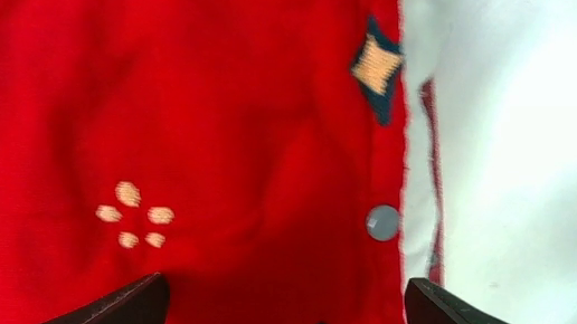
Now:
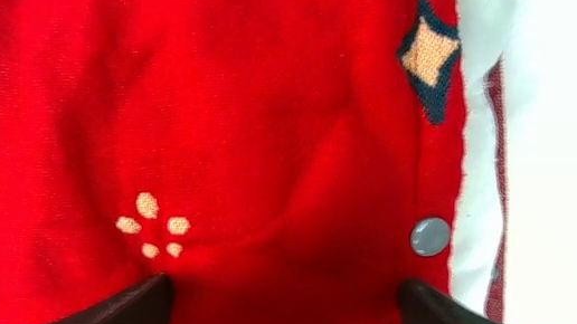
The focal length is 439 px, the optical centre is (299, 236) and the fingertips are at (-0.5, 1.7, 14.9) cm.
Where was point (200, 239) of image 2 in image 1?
[183, 229]
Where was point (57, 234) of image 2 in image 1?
[42, 225]
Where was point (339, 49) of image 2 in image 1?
[302, 62]
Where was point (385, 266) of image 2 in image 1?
[346, 250]
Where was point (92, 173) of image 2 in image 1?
[75, 165]
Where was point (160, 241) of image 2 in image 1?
[141, 230]
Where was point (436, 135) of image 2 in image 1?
[384, 135]
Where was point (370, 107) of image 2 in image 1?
[326, 111]
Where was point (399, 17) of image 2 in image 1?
[351, 35]
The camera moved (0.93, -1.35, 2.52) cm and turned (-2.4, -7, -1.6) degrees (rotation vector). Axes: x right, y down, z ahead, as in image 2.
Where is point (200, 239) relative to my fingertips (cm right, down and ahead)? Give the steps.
Same point in image 1: (183, 229)
Lens distortion: small
With the camera's turn undone = (183, 229) rotated by (2.4, 7, 1.6) degrees = (239, 209)
Disparity in x = 239 − 200 = 39 px
Pixels from centre = 239 − 299 = -60 px
Depth = (focal length × move right − pixels from centre × move ahead) / disparity = (439 × 0.93 − (-60) × 2.52) / 39 = (408.27 − (-151.2)) / 39 = 559.47 / 39 = 14.3 cm
Right of the camera = (x − centre x) × depth / focal length = (200 − 299) × 14.3 / 439 = -3.2 cm
Down from the camera = (y − centre y) × depth / focal length = (239 − 236) × 14.3 / 439 = 0.1 cm
From the fingertips = (right, down, depth) − fingertips = (-3.2, 0.1, 14.3) − (-0.5, 1.7, 14.9) = (-2.7, -1.6, -0.6) cm
Between the fingers? maybe
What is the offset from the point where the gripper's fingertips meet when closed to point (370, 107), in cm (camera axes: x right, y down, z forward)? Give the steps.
Same point in image 1: (326, 111)
Lens distortion: small
With the camera's turn undone = (326, 111) rotated by (2.4, 7, 1.6) degrees = (385, 90)
Disparity in y = 90 − 107 = -17 px
Pixels from centre = 90 − 236 = -146 px
Depth = (focal length × move down − pixels from centre × move ahead) / disparity = (439 × (-1.35) − (-146) × 2.52) / (-17) = (-592.65 − (-367.92)) / (-17) = -224.73 / (-17) = 13.2 cm
Right of the camera = (x − centre x) × depth / focal length = (370 − 299) × 13.2 / 439 = 2.1 cm
Down from the camera = (y − centre y) × depth / focal length = (107 − 236) × 13.2 / 439 = -3.9 cm
From the fingertips = (right, down, depth) − fingertips = (2.1, -3.9, 13.2) − (-0.5, 1.7, 14.9) = (2.6, -5.6, -1.7) cm
Between the fingers? no
